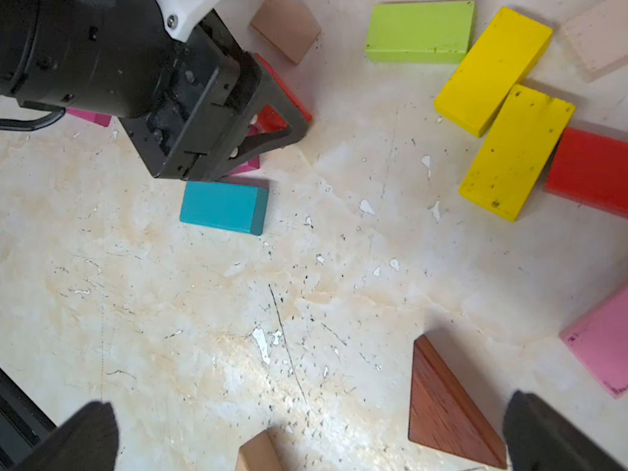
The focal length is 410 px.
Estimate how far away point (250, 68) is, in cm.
20.2
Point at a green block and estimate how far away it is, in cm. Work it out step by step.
Location: (417, 31)
Edge pixels: (368, 31), (471, 31)
Apparent span = 471 − 368 = 103 px
True span ≈ 6.0 cm
Depth = focal length × true span / apparent span = 410 × 6.0 / 103 = 23.9 cm
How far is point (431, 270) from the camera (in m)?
0.227
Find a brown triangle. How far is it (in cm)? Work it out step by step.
Location: (449, 424)
Edge pixels: (411, 440), (469, 397)
Apparent span = √((469 − 411)² + (440 − 397)²) = 72 px
True span ≈ 3.3 cm
Depth = focal length × true span / apparent span = 410 × 3.3 / 72 = 18.8 cm
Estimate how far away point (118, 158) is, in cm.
34.5
